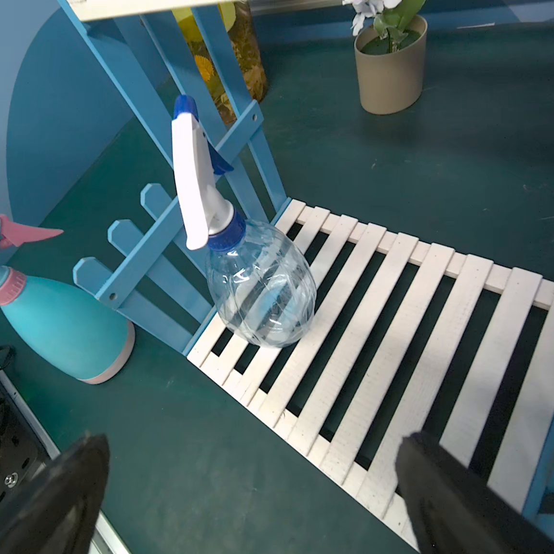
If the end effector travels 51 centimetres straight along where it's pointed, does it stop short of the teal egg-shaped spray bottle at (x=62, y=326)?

Nope

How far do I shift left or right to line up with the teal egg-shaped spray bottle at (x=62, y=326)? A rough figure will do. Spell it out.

Left by nineteen centimetres

